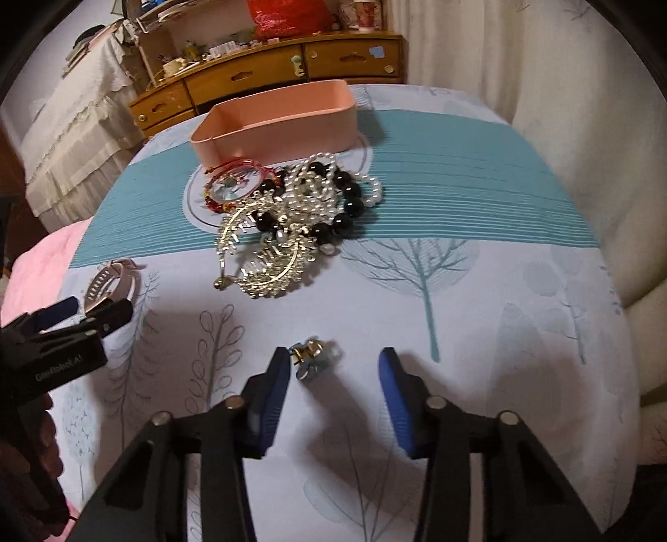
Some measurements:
I want to know how far the spot at pixel column 160, row 129 is from the camera.
Options: 394 mm | 801 mm | 194 mm
-> 801 mm
Farther one, the spot at pixel column 160, row 236 or the spot at pixel column 246, row 449?
Options: the spot at pixel column 246, row 449 | the spot at pixel column 160, row 236
-> the spot at pixel column 160, row 236
Depth-wise, the spot at pixel column 329, row 412 or the spot at pixel column 229, row 113: which comes first?
Options: the spot at pixel column 329, row 412 | the spot at pixel column 229, row 113
-> the spot at pixel column 329, row 412
Please report the distance between the lens and the spot at pixel column 289, row 412.
Options: 123 mm | 263 mm
-> 123 mm
The spot at pixel column 336, row 412 to the spot at pixel column 246, row 449, how far?
Options: 37 mm | 65 mm | 21 mm | 12 mm
-> 65 mm
distance from camera to the spot at pixel column 336, row 412?
Options: 243 mm | 121 mm
-> 121 mm
dist the spot at pixel column 160, row 236 to the spot at pixel column 289, row 412?
Options: 201 mm | 103 mm | 393 mm
-> 201 mm
